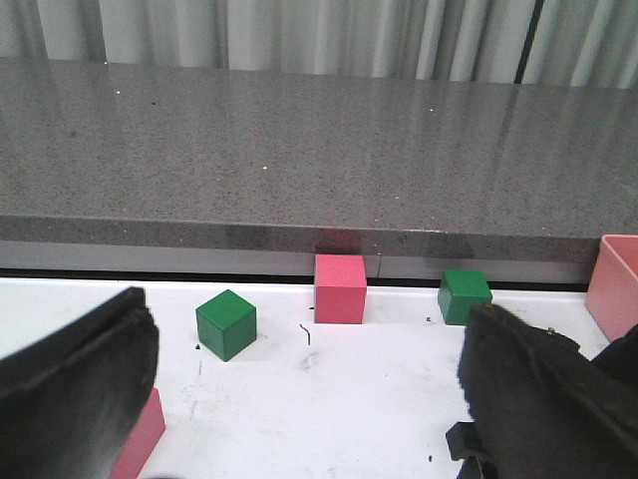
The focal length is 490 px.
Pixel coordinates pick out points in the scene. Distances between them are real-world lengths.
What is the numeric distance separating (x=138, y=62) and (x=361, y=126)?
579mm

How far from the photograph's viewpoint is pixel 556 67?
3.786 feet

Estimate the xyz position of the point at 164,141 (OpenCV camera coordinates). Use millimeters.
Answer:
(-246, -121, 780)

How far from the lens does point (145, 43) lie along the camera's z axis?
1109 millimetres

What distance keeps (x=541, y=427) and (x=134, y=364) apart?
0.07m

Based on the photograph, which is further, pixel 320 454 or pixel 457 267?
pixel 457 267

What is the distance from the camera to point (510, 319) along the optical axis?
0.09 meters

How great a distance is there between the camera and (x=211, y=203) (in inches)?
24.97

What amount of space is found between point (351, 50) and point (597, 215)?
2.235 feet

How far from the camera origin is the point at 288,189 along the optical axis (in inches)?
26.53

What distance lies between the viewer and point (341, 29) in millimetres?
1102

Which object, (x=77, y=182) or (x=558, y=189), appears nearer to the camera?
(x=77, y=182)

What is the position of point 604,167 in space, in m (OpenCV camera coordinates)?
(0.454, -0.080, 0.786)

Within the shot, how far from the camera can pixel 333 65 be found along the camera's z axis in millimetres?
1139

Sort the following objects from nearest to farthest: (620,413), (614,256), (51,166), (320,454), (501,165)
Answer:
(620,413) < (320,454) < (614,256) < (51,166) < (501,165)

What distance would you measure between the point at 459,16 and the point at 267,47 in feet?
1.42

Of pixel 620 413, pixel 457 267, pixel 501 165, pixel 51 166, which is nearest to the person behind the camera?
pixel 620 413

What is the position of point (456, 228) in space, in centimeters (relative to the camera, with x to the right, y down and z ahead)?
(17.1, 1.3, 61.4)

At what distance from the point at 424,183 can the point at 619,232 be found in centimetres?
25.3

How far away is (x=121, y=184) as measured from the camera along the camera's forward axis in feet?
2.18

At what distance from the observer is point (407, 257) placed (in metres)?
0.63

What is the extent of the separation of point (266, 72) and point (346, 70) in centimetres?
18.9

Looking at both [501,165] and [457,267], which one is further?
[501,165]
